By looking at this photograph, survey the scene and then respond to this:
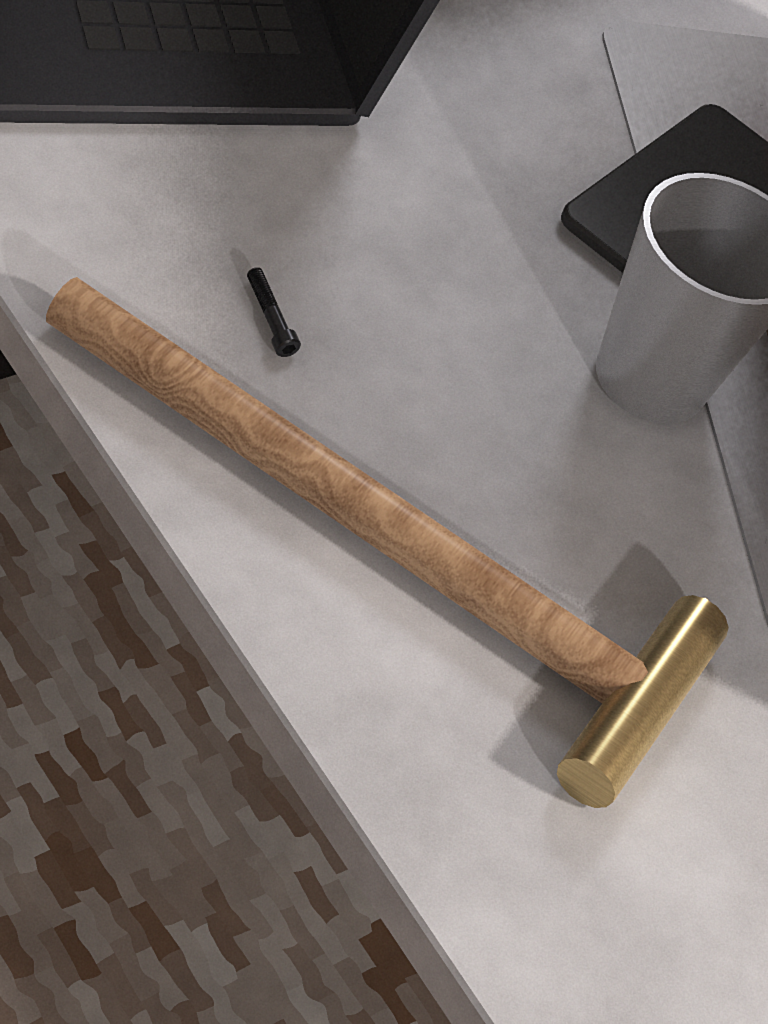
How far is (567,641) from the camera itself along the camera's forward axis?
3.043 ft

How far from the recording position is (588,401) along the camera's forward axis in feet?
3.442

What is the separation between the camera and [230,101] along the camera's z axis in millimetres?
1093

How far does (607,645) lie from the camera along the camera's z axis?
92.9cm

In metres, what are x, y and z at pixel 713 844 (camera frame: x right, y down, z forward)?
(0.137, 0.138, 0.913)

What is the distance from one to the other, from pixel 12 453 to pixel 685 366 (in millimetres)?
999

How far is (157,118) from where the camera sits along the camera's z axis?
3.547ft

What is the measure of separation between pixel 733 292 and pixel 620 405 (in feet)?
0.249

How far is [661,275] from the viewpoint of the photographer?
0.975 meters

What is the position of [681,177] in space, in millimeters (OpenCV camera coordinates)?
(137, -154, 1007)

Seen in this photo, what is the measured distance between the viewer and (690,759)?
0.937m

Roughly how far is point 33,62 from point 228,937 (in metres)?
0.811

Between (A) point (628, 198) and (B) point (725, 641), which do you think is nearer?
(B) point (725, 641)

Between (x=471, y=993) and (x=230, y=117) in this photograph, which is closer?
(x=471, y=993)

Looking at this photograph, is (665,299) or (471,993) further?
(665,299)

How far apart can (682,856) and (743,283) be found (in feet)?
0.944

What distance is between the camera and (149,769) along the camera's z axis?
174.2cm
